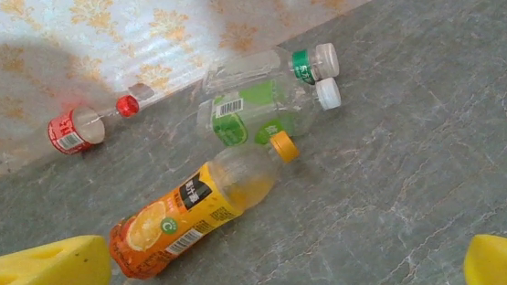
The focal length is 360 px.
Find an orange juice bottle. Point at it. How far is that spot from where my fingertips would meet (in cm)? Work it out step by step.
Where the fingertips would meet: pixel (287, 251), depth ≈ 9.3 cm
Orange juice bottle: pixel (237, 180), depth ≈ 33.4 cm
Forward = object depth − fingertip depth = 33.4 − 9.3 = 24.1 cm
Right of the fingertips ≈ -4.6 cm
Down from the fingertips ≈ 2.4 cm
Distance = √(forward² + right² + down²) = √(24.1² + (-4.6)² + 2.4²) = 24.7 cm
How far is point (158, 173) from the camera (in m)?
0.460
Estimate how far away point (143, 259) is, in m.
0.335
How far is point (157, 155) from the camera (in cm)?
48.2
